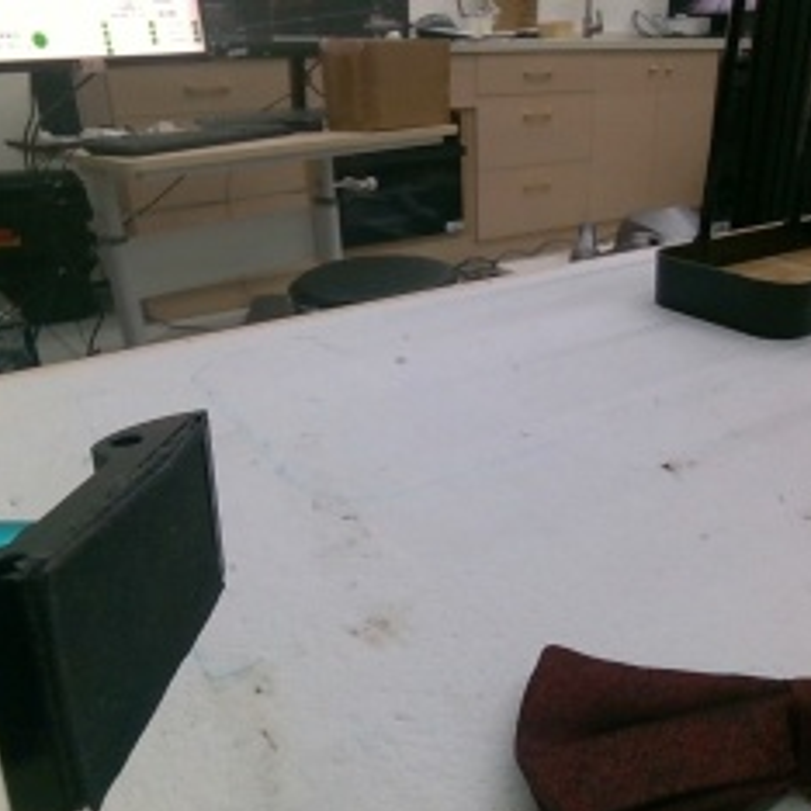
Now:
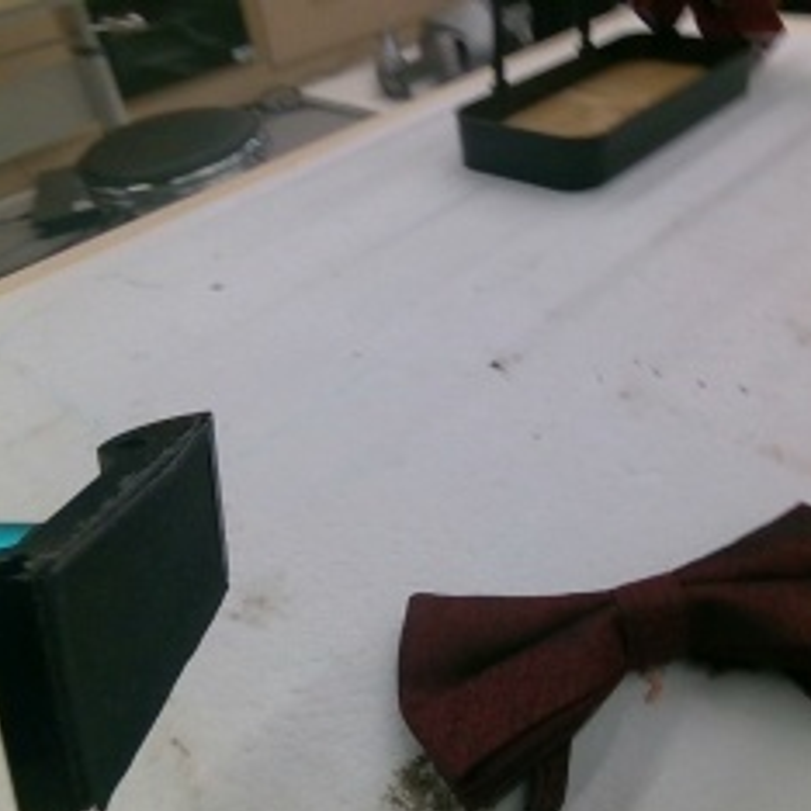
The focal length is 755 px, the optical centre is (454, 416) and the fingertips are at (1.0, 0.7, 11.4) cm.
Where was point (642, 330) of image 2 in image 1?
out of view
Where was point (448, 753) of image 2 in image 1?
[568, 800]
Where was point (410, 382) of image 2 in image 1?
[574, 466]
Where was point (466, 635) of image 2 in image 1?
[604, 693]
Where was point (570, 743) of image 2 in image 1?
out of view
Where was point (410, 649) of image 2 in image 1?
[537, 695]
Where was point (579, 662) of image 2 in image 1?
[740, 742]
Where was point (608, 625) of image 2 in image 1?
[779, 712]
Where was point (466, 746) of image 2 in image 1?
[591, 798]
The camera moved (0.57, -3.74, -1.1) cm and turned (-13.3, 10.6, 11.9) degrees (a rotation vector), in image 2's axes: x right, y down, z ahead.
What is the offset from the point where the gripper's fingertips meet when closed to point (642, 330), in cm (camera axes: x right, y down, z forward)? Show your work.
Same point in image 1: out of view, so can't triangulate
Depth by eye ≈ 29.6 cm
Right of the camera = (x - centre x) · depth / focal length = (642 - 454) · 29.6 / 755 = 7.4 cm
Down from the camera = (y - centre y) · depth / focal length = (330 - 416) · 29.6 / 755 = -3.4 cm
From the fingertips = (right, down, depth) - fingertips = (7.4, -3.4, 29.6) - (1.0, 0.7, 11.4) = (6.4, -4.1, 18.2) cm
Between the fingers? no
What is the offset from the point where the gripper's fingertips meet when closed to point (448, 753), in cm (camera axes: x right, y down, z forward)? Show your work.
Same point in image 1: (568, 800)
Lens distortion: small
Without the rotation = (568, 800) rotated by (13.3, -10.6, -11.9) degrees = (476, 581)
Disparity in y = 581 - 753 = -172 px
Pixels from centre = 581 - 416 = 165 px
Depth = (focal length · move down - pixels from centre · move ahead) / disparity = (755 · (-3.74) - 165 · (-1.1)) / (-172) = (-2823.7 - (-181.5)) / (-172) = -2642.2 / (-172) = 15.4 cm
Right of the camera = (x - centre x) · depth / focal length = (448 - 454) · 15.4 / 755 = -0.1 cm
Down from the camera = (y - centre y) · depth / focal length = (753 - 416) · 15.4 / 755 = 6.9 cm
From the fingertips = (right, down, depth) - fingertips = (-0.1, 6.9, 15.4) - (1.0, 0.7, 11.4) = (-1.1, 6.2, 4.0) cm
Between the fingers? no
